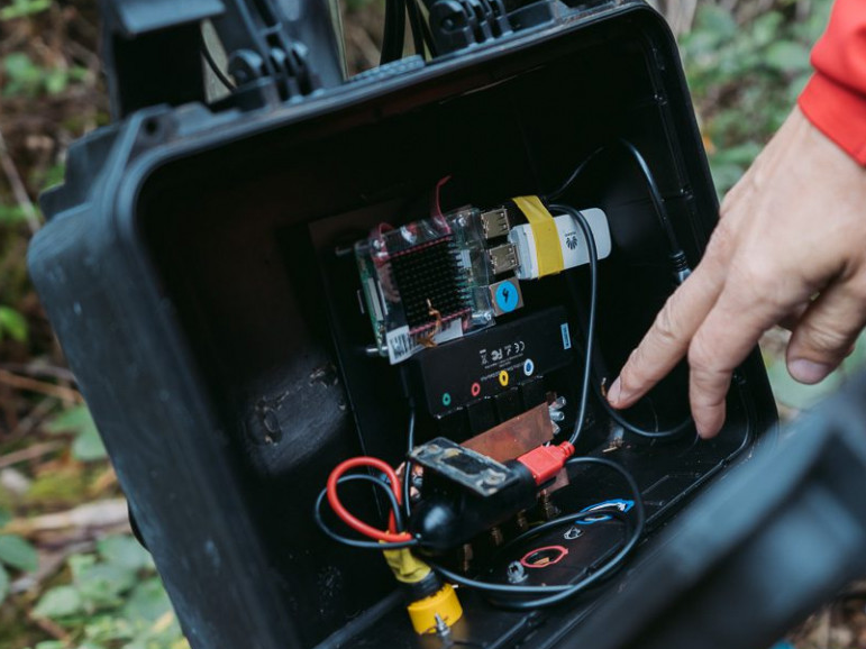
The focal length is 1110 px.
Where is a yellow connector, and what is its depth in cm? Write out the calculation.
Position in the image: (429, 605)
Edge pixels: (395, 550), (447, 627)
Size in pixels = √((447 - 395)² + (627 - 550)²) = 93 px
Actual size ≈ 5.2 cm
Depth = focal length · actual size / size in pixels = 1110 · 5.2 / 93 = 62.1 cm
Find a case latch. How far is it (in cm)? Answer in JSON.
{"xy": [153, 26], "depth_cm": 48.5}
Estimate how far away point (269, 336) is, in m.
0.629
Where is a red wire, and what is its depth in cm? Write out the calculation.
Position in the image: (354, 519)
Edge pixels: (340, 462), (392, 540)
Size in pixels = √((392 - 340)² + (540 - 462)²) = 94 px
Actual size ≈ 5.2 cm
Depth = focal length · actual size / size in pixels = 1110 · 5.2 / 94 = 61.4 cm
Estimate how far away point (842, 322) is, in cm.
58.8
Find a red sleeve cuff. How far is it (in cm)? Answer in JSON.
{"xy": [865, 130], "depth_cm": 53.7}
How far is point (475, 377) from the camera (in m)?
0.685
